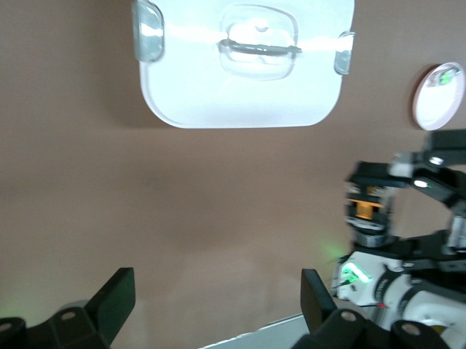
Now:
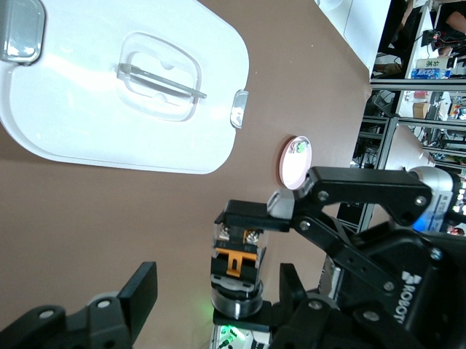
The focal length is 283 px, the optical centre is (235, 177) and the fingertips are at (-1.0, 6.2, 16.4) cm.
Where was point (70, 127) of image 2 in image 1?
[191, 101]
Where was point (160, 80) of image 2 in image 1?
[255, 46]
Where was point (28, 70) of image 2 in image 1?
[158, 64]
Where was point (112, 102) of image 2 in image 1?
[219, 74]
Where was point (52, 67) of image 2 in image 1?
[173, 58]
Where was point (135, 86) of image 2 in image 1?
[236, 55]
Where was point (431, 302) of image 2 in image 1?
out of view
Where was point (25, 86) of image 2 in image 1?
[157, 76]
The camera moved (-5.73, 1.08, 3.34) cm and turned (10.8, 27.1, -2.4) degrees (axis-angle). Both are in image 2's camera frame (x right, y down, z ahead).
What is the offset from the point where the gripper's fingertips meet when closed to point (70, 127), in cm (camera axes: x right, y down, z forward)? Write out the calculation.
Same point in image 1: (191, 101)
Lens distortion: small
Corrected for the turn = (191, 101) rotated by (-10.8, -27.1, 2.4) degrees = (38, 142)
Shift in x = 38 - 70 = -32 px
Pixels from centre = 38 - 235 = -197 px
Depth = (focal length * move right - pixels from centre * move ahead) / shift = (283 * (-5.73) - (-197) * 3.34) / (-32) = (-1621.59 - (-657.98)) / (-32) = -963.61 / (-32) = 30.1 cm
Right of the camera ~ -17.7 cm
Down from the camera ~ -5.4 cm
From the fingertips = (right, down, depth) - fingertips = (-17.7, -5.4, 30.1) - (-1.0, 6.2, 16.4) = (-16.7, -11.6, 13.7) cm
Between the fingers? no
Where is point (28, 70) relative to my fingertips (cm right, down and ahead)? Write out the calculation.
Same point in image 1: (158, 64)
Lens distortion: small
Corrected for the turn = (158, 64) rotated by (-10.8, -27.1, 2.4) degrees = (-5, 93)
Shift in x = -5 - 28 = -33 px
Pixels from centre = -5 - 235 = -240 px
Depth = (focal length * move right - pixels from centre * move ahead) / shift = (283 * (-5.73) - (-240) * 3.34) / (-33) = (-1621.59 - (-801.6)) / (-33) = -819.99 / (-33) = 24.8 cm
Right of the camera ~ -18.3 cm
Down from the camera ~ -9.6 cm
From the fingertips = (right, down, depth) - fingertips = (-18.3, -9.6, 24.8) - (-1.0, 6.2, 16.4) = (-17.3, -15.8, 8.4) cm
Between the fingers? no
